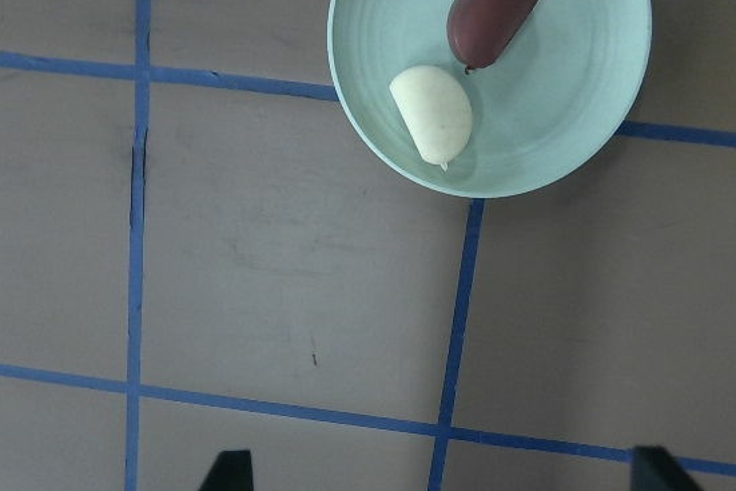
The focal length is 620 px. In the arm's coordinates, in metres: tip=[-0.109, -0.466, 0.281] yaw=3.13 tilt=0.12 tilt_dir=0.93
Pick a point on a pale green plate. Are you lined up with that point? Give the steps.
Pale green plate: pixel (556, 95)
Where the gripper would land: (435, 241)
Offset right in the image ≈ 0.079 m
Offset up in the image ≈ 0.100 m
Image right, in the arm's axes = (cos(yaw), sin(yaw)) = (cos(3.13), sin(3.13)) = (-1.000, 0.012)
Image up, in the arm's axes = (-sin(yaw), cos(yaw)) = (-0.012, -1.000)
Move = offset right * image right + offset up * image up = 0.079 * (-1.000, 0.012) + 0.100 * (-0.012, -1.000) = (-0.080, -0.099) m
Goal = tip + move = (-0.109, -0.466) + (-0.080, -0.099) = (-0.189, -0.565) m
Distance to move = sqrt((-0.080)^2 + (-0.099)^2) = 0.127 m
Lined up (within 0.02 m)? 0.127 >= 0.02, so no
